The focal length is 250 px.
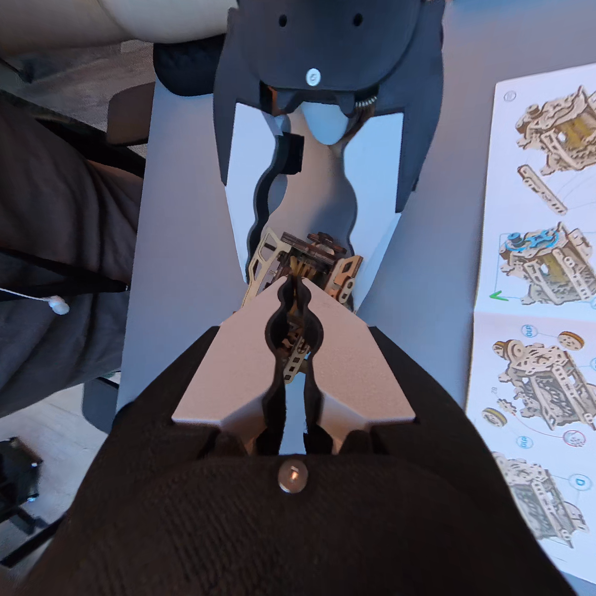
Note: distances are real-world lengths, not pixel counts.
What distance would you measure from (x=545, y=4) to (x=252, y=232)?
0.24 m

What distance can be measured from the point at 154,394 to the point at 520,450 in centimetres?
21.4

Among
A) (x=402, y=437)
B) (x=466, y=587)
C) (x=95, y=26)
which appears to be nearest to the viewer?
(x=466, y=587)

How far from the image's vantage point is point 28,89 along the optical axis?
1.71 meters

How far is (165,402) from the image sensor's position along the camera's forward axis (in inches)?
2.68

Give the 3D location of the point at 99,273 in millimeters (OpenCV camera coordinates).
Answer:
(-235, -30, 300)

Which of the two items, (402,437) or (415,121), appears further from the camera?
(415,121)

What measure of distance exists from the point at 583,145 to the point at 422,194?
0.291 ft

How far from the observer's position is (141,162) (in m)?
0.60

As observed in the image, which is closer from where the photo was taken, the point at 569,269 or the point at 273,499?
the point at 273,499

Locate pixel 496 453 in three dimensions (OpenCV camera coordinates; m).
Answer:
(0.129, 0.101, 0.166)

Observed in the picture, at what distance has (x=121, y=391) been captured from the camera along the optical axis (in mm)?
303

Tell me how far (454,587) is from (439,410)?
34 mm

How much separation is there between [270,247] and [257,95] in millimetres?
82

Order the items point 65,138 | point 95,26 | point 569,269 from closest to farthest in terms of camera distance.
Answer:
1. point 569,269
2. point 95,26
3. point 65,138

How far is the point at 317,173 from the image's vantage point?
21.7 cm

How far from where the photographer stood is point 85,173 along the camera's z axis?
302 millimetres

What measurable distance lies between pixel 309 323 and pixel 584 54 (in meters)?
0.24

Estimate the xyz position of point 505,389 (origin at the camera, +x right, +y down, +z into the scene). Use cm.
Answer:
(13.2, 5.8, 16.2)

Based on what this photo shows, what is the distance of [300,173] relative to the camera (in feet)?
0.73

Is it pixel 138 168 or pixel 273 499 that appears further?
pixel 138 168

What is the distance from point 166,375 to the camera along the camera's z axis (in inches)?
2.98

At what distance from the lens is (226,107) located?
127mm
